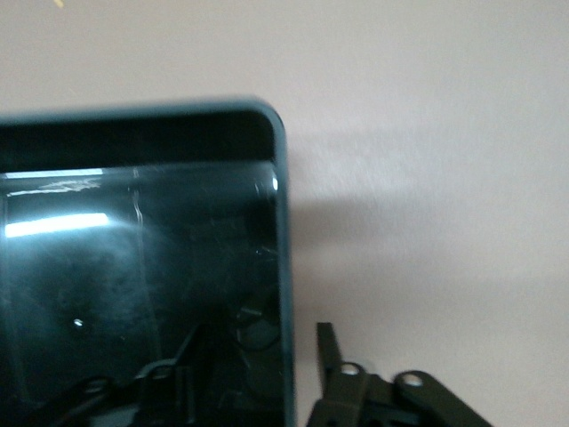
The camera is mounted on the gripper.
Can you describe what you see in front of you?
A dark, glossy rectangular object with a rounded corner fills the left side of my view, resting on a plain, pale surface. Bright light reflects off its shiny face, and some black gripper parts show at the bottom. The picture is a little blurry.
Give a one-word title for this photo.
Gripper
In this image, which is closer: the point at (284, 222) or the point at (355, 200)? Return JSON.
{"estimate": "point at (284, 222)"}
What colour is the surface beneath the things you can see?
The surface is a pale beige-grey.
